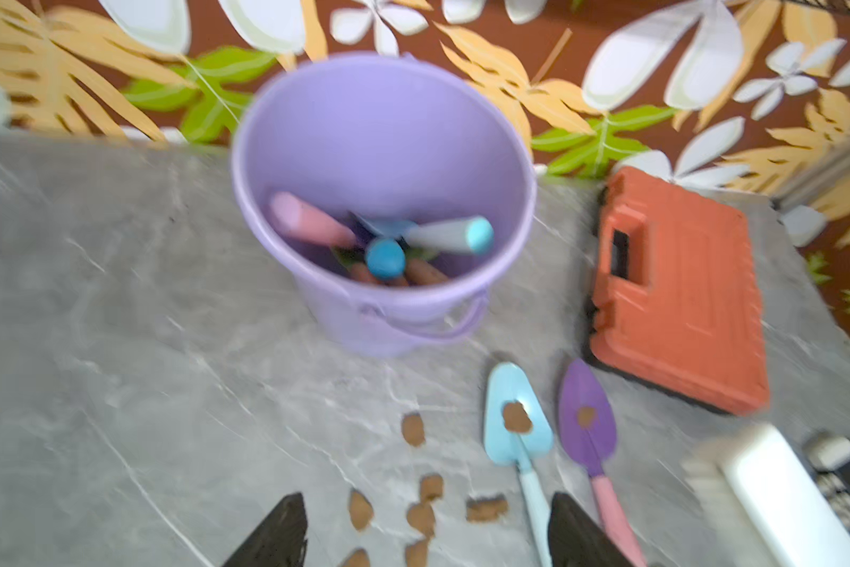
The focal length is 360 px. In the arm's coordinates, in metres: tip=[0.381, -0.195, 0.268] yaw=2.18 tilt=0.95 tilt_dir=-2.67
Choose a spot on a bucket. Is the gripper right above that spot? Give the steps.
Bucket: pixel (385, 126)
Spot straight below the gripper: (370, 512)
Gap right in the image ~ -0.014 m, ignoring height (the point only appears right of the landing spot because of the viewpoint)
Gap up in the image ~ 0.285 m
Image right, in the arm's axes = (cos(yaw), sin(yaw)) = (cos(2.18), sin(2.18)) = (-0.572, 0.820)
Image up, in the arm's axes = (-sin(yaw), cos(yaw)) = (-0.820, -0.572)
Move = gap right * image right + gap up * image up = -0.014 * (-0.572, 0.820) + 0.285 * (-0.820, -0.572) = (-0.226, -0.174) m
New position = tip + move = (0.381, -0.195) + (-0.226, -0.174) = (0.155, -0.369) m
Length of the move = sqrt((-0.226)**2 + (-0.174)**2) = 0.285 m
Lined up (within 0.02 m)? 0.285 >= 0.02, so no
